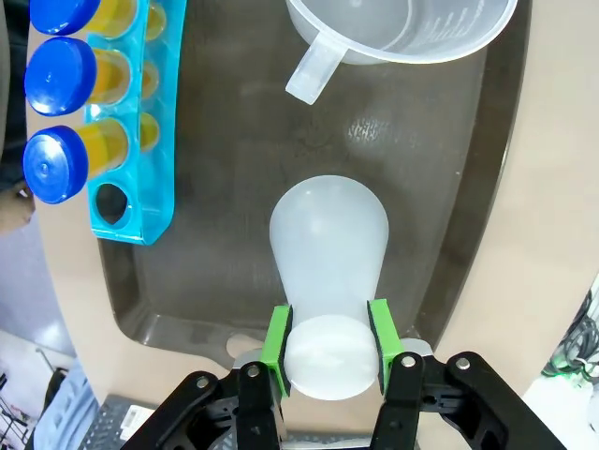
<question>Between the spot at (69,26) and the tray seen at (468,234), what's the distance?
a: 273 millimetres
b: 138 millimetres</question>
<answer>a</answer>
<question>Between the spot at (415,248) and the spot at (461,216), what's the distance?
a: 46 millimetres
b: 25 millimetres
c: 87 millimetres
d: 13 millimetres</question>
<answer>a</answer>
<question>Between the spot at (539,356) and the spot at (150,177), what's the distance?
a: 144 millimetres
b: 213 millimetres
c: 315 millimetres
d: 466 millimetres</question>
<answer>d</answer>
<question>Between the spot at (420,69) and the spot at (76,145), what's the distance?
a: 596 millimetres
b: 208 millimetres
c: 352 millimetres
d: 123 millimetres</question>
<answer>b</answer>
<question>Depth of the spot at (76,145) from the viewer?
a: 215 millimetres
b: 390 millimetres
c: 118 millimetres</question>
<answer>c</answer>
